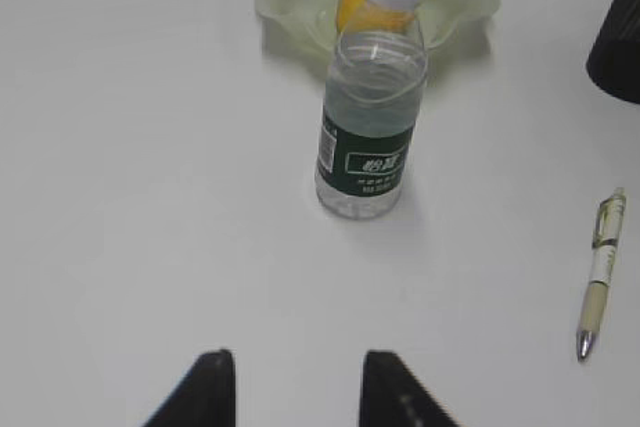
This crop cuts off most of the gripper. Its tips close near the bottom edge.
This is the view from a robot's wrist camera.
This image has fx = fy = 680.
Q: How much lateral travel brings the tool tip in line with the pen at (608, 221)? Report lengths in m.
A: 0.206 to the right
Q: Compute the left/right, up/down and forward/back components of the move to the bottle at (378, 68), in the hand frame. Report lengths in m.
A: 0.048 to the right, then 0.019 up, then 0.272 forward
Q: Approach-axis distance from fingertips to the pen at (608, 221), please. Report lengths in m.
A: 0.315
